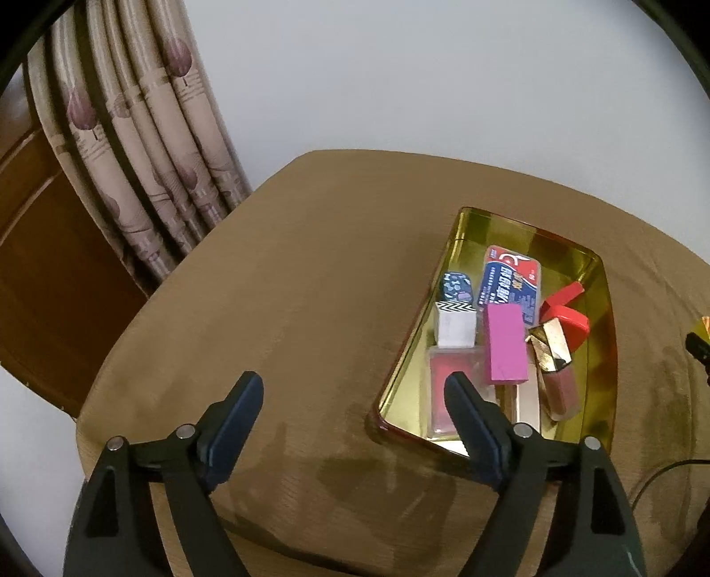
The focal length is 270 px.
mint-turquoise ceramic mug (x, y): not visible
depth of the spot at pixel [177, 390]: 23.4cm
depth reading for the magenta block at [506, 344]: 17.8cm
